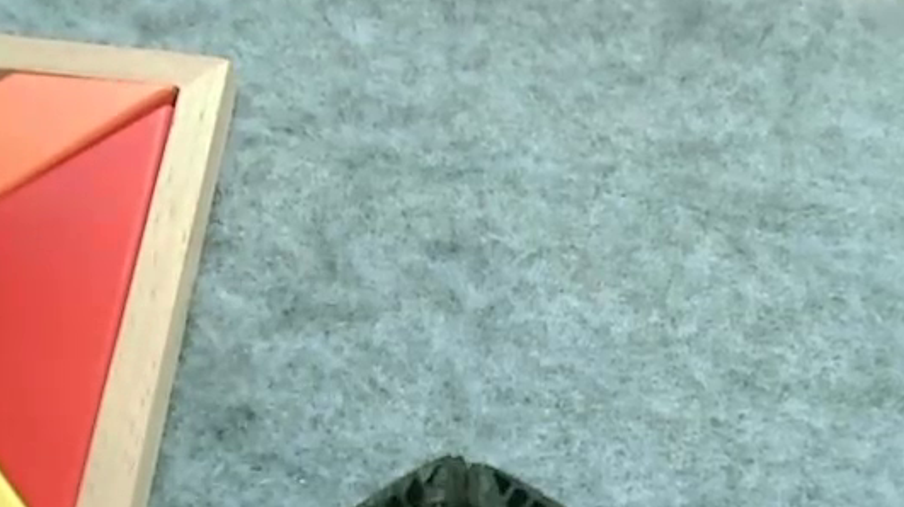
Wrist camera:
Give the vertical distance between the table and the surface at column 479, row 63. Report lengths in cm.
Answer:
0.0 cm.
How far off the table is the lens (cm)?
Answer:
16.1 cm.
